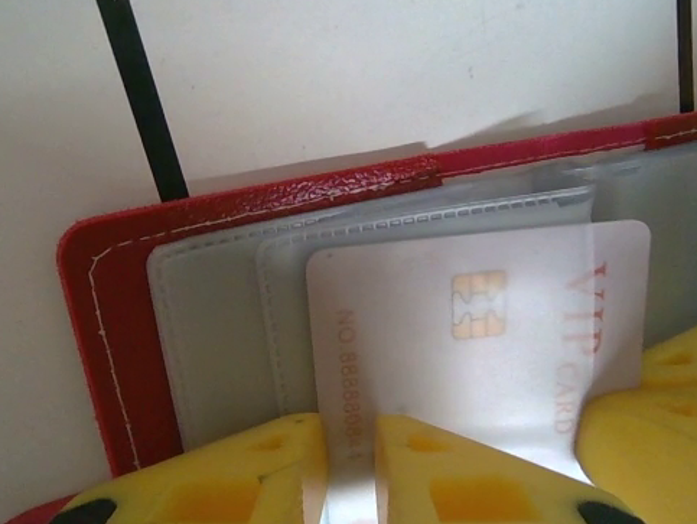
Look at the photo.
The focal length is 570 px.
dist point [570, 352] to the pale card near [491, 361]?
=> ~0.5 inches
Which of these is closer to the viewer: point [136, 80] or point [560, 335]?
=> point [136, 80]
Is the separation between point [570, 352] and the camera under 1.6 inches?
=> no
how far away is the pale card near [491, 361] from the camera in this shot
=> ~3.7 inches
In this picture, how far from the camera is point [322, 507]?
=> ~3.7 inches
Which of point [683, 169] or point [88, 23] is the shorter distance from the camera?
=> point [88, 23]
